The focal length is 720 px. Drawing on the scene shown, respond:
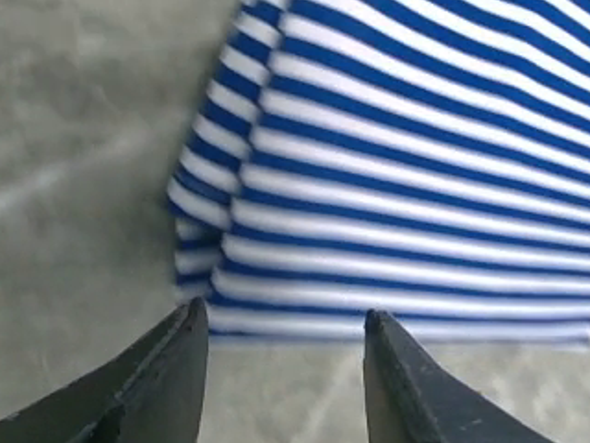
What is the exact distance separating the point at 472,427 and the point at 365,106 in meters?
0.134

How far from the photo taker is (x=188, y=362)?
5.10 inches

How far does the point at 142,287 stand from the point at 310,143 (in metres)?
0.064

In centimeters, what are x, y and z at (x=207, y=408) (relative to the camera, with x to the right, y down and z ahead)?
(-2.9, 6.1, 23.6)

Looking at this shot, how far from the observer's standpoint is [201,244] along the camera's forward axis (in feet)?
0.684

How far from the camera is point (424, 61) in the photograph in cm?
21.8

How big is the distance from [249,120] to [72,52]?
0.159 feet

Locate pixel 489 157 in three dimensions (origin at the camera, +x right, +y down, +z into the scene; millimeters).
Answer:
(66, -21, 243)

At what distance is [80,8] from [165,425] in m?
0.112

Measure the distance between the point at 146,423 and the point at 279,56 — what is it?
122mm

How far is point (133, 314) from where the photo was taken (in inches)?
8.28

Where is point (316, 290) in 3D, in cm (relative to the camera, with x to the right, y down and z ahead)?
(0.7, 2.1, 21.9)

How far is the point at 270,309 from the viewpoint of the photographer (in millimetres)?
215

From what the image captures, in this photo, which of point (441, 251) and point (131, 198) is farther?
point (441, 251)

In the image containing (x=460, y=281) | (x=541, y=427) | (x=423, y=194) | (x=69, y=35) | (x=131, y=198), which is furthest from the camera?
(x=541, y=427)

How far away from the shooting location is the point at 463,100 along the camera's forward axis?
0.754 ft

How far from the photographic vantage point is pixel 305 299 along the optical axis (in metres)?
0.219

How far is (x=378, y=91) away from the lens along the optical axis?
0.684 ft

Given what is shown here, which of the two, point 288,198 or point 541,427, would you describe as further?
point 541,427

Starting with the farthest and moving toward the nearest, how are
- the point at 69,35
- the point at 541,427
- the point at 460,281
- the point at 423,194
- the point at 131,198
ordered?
the point at 541,427 → the point at 460,281 → the point at 423,194 → the point at 131,198 → the point at 69,35

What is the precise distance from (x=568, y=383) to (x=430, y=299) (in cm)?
16.6

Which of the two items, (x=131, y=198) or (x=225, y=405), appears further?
(x=225, y=405)

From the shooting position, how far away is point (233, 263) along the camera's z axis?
20.4cm
